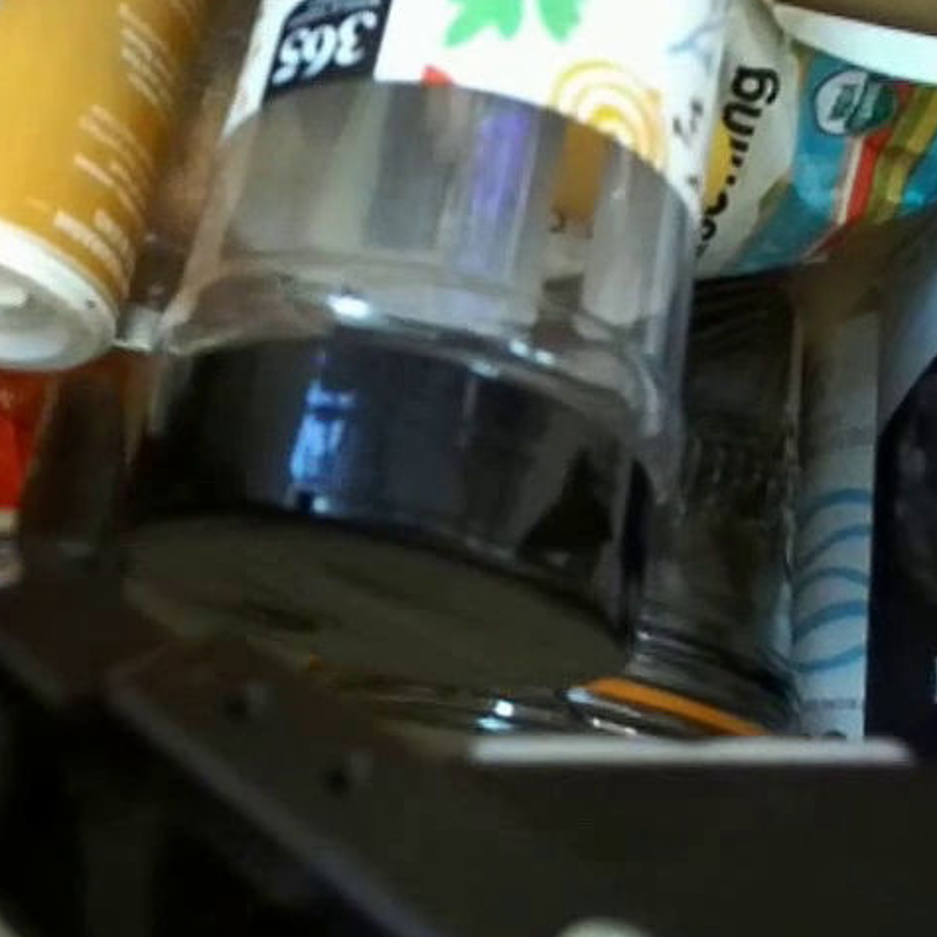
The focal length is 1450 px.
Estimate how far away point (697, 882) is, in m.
0.085
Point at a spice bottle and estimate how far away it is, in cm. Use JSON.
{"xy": [427, 316], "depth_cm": 15.7}
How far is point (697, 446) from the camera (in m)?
0.325
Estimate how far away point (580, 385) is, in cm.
15.8
